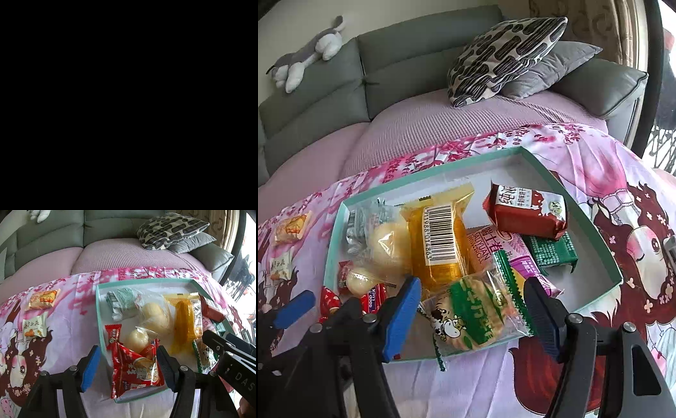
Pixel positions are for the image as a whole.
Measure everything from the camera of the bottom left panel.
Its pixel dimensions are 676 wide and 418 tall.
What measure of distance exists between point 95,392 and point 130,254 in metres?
0.491

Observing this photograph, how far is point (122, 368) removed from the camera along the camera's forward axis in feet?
0.363

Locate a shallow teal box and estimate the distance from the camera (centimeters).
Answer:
(98, 311), 18.4 centimeters

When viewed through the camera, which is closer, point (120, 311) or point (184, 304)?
point (184, 304)

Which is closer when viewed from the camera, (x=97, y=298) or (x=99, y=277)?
(x=97, y=298)

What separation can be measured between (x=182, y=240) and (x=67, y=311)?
62.5cm

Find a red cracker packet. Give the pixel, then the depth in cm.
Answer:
[137,371], 10.5 cm

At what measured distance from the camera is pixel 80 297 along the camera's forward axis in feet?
0.807

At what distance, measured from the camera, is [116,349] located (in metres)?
0.120

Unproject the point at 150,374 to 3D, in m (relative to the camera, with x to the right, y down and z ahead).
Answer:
(0.024, 0.065, 0.101)

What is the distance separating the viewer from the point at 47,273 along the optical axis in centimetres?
37.7

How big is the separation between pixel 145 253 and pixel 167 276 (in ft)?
0.641

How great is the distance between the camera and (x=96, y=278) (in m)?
0.304

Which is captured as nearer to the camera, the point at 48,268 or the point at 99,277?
the point at 99,277

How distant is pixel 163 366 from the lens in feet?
0.287

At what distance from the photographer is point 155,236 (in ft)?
1.448

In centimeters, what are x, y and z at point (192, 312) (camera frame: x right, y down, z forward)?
(10.0, -0.4, 14.6)

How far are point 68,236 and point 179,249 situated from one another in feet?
2.739

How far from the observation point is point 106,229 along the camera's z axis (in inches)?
25.87
